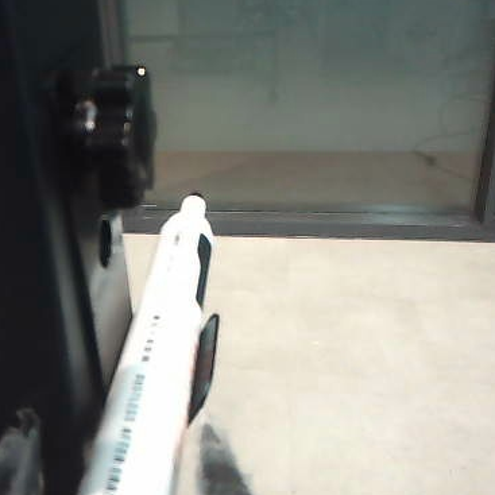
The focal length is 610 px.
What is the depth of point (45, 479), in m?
0.108
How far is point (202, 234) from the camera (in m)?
0.159
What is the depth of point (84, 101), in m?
0.090
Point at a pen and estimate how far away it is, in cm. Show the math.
Location: (151, 376)
Endpoints: (120, 354), (212, 381)
Apparent size = √((212 - 120)² + (381 - 354)²) = 96 px
True size ≈ 1.8 cm
Distance from the camera = focal length · true size / apparent size = 610 · 1.8 / 96 = 11.4 cm
